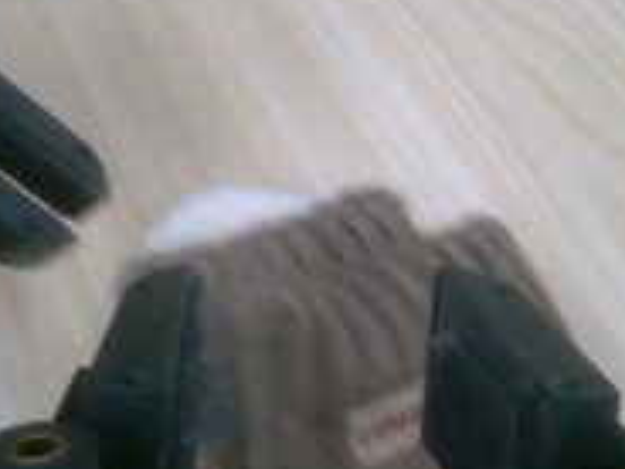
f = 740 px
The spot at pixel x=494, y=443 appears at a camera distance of 81 millimetres.
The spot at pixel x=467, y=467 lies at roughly 87 millimetres from the camera.
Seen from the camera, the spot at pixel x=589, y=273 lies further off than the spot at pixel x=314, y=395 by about 34 millimetres.
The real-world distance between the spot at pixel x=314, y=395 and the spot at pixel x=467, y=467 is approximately 117 millimetres.
